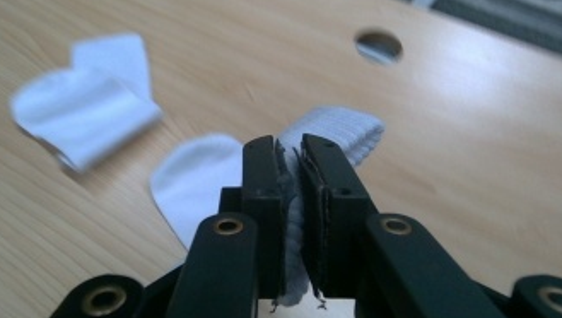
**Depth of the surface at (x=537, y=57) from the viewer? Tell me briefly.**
The surface at (x=537, y=57) sits about 39.7 centimetres away.

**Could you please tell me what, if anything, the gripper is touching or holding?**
A light-coloured sock

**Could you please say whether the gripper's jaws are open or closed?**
Mostly closed, with fabric between them

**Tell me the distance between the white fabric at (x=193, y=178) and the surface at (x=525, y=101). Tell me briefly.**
About 31.7 centimetres.

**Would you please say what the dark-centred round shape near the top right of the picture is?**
It is a round hole in the wooden tabletop.

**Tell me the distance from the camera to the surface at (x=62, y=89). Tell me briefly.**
31.6 centimetres, roughly.

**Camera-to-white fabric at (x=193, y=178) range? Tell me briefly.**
It's 29.1 centimetres away.

